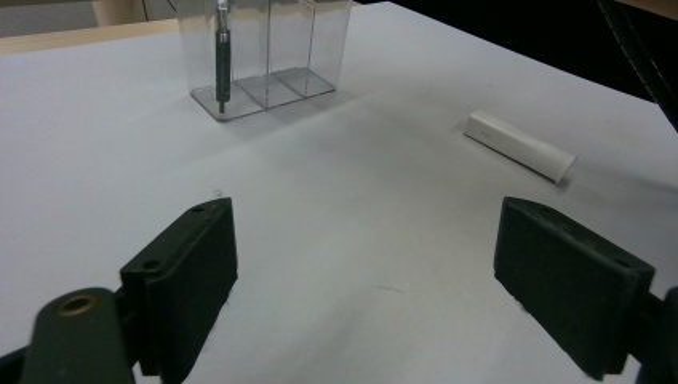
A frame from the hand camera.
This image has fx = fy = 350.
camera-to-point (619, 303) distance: 6.4 centimetres
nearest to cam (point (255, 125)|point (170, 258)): point (170, 258)
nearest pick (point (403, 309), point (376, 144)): point (403, 309)
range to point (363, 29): 50.0 centimetres
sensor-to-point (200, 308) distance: 7.6 centimetres
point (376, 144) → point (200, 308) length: 22.7 centimetres
